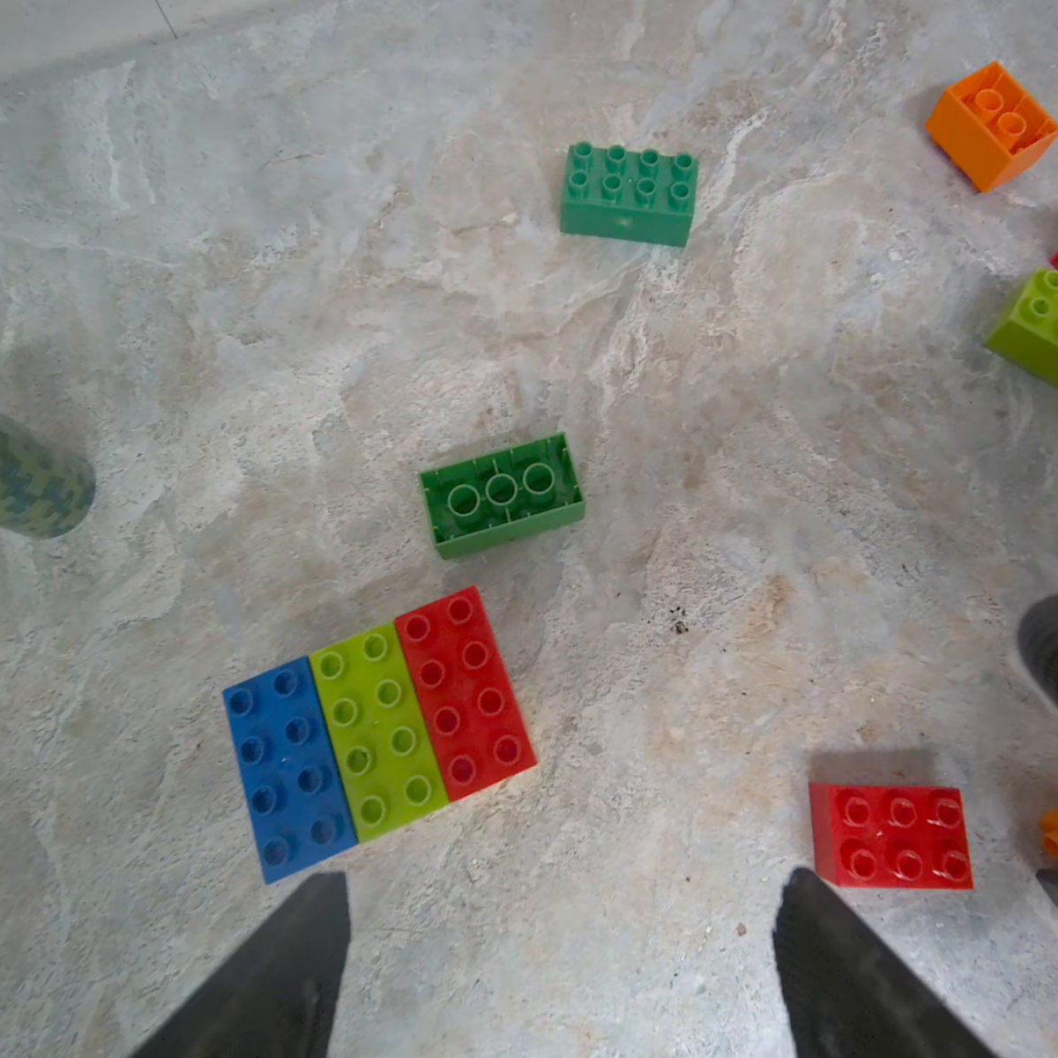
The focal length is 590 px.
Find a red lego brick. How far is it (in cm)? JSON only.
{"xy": [454, 659], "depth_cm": 20.6}
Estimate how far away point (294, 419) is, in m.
0.269
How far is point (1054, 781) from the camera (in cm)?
22.8
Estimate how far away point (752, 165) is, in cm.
30.1
